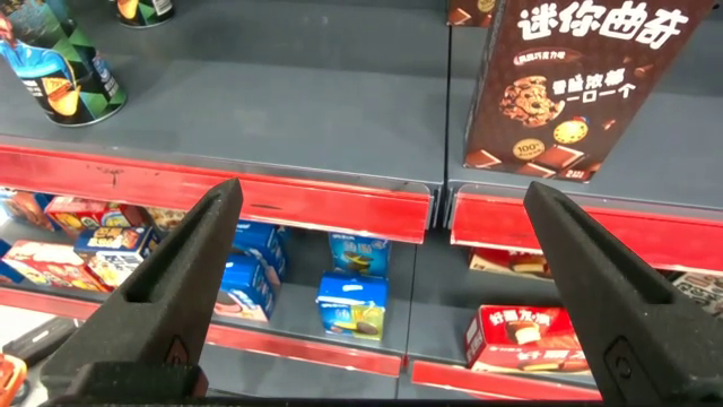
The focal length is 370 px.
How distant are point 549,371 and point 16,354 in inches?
53.59

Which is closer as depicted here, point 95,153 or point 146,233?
point 95,153

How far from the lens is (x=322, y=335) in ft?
1.913

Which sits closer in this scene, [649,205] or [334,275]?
[649,205]

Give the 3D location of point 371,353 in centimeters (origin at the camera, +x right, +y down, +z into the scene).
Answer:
(1.4, 23.8, 57.7)

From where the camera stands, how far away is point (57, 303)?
66.7 centimetres

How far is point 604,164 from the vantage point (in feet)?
0.920

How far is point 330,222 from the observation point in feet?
1.006

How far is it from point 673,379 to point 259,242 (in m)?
0.531

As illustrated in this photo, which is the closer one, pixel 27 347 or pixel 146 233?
pixel 146 233

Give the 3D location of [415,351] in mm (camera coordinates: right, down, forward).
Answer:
(83, 235, 581)

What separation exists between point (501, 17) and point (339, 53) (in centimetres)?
23.8

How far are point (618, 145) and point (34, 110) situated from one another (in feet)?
1.712

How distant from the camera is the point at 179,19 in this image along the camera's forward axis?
0.460 metres

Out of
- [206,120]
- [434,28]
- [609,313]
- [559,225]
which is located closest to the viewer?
[609,313]

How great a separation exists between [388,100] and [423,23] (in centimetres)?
15.9

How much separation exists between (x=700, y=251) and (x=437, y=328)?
0.399 meters

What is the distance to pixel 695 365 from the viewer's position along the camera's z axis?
0.215ft

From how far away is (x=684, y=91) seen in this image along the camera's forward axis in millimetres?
332

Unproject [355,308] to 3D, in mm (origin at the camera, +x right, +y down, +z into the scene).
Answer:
(-10, 149, 519)

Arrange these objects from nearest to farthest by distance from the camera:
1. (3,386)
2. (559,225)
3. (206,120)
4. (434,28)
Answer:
(559,225) < (206,120) < (434,28) < (3,386)

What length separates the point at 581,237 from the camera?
0.097 meters

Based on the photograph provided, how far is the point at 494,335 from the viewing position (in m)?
0.499
